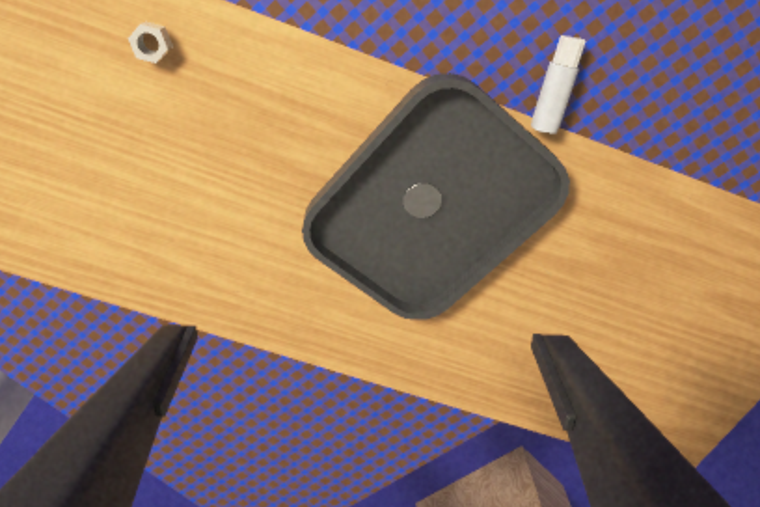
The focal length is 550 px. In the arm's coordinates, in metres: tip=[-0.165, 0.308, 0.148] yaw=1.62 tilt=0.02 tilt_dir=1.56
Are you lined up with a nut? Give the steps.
Nut: pixel (144, 49)
Spot straight below the gripper: (357, 102)
Offset right in the picture ≈ -0.122 m
Offset up in the picture ≈ 0.033 m
Picture right, in the arm's axes = (cos(yaw), sin(yaw)) = (cos(1.62), sin(1.62)) = (-0.049, 0.999)
Picture up, in the arm's axes = (-sin(yaw), cos(yaw)) = (-0.999, -0.049)
Move = offset right × picture right + offset up × picture up = -0.122 × (-0.049, 0.999) + 0.033 × (-0.999, -0.049) = (-0.027, -0.123) m
Goal = tip + move = (-0.165, 0.308) + (-0.027, -0.123) = (-0.192, 0.185) m
Length of the move = √((-0.027)² + (-0.123)²) = 0.126 m
Lined up (within 0.02 m)? 0.126 ≥ 0.02, so no
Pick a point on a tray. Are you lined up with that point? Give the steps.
Tray: pixel (472, 183)
Spot straight below the gripper: (357, 102)
Offset right in the picture ≈ 0.073 m
Offset up in the picture ≈ -0.052 m
Picture right, in the arm's axes = (cos(yaw), sin(yaw)) = (cos(1.62), sin(1.62)) = (-0.049, 0.999)
Picture up, in the arm's axes = (-sin(yaw), cos(yaw)) = (-0.999, -0.049)
Move = offset right × picture right + offset up × picture up = 0.073 × (-0.049, 0.999) + (-0.052) × (-0.999, -0.049) = (0.048, 0.075) m
Goal = tip + move = (-0.165, 0.308) + (0.048, 0.075) = (-0.117, 0.383) m
Length of the move = √(0.048² + 0.075²) = 0.089 m
Lined up (within 0.02 m)? 0.089 ≥ 0.02, so no
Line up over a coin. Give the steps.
Coin: pixel (421, 200)
Spot straight below the gripper: (357, 102)
Offset right in the picture ≈ 0.041 m
Offset up in the picture ≈ -0.063 m
Picture right, in the arm's axes = (cos(yaw), sin(yaw)) = (cos(1.62), sin(1.62)) = (-0.049, 0.999)
Picture up, in the arm's axes = (-sin(yaw), cos(yaw)) = (-0.999, -0.049)
Move = offset right × picture right + offset up × picture up = 0.041 × (-0.049, 0.999) + (-0.063) × (-0.999, -0.049) = (0.061, 0.044) m
Goal = tip + move = (-0.165, 0.308) + (0.061, 0.044) = (-0.104, 0.352) m
Length of the move = √(0.061² + 0.044²) = 0.075 m
Already lined up (within 0.02 m)? 0.075 ≥ 0.02, so no
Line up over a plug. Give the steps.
Plug: pixel (557, 84)
Spot straight below the gripper: (357, 102)
Offset right in the picture ≈ 0.111 m
Offset up in the picture ≈ 0.014 m
Picture right, in the arm's axes = (cos(yaw), sin(yaw)) = (cos(1.62), sin(1.62)) = (-0.049, 0.999)
Picture up, in the arm's axes = (-sin(yaw), cos(yaw)) = (-0.999, -0.049)
Move = offset right × picture right + offset up × picture up = 0.111 × (-0.049, 0.999) + 0.014 × (-0.999, -0.049) = (-0.019, 0.110) m
Goal = tip + move = (-0.165, 0.308) + (-0.019, 0.110) = (-0.184, 0.418) m
Length of the move = √((-0.019)² + 0.110²) = 0.112 m
Already lined up (within 0.02 m)? 0.112 ≥ 0.02, so no
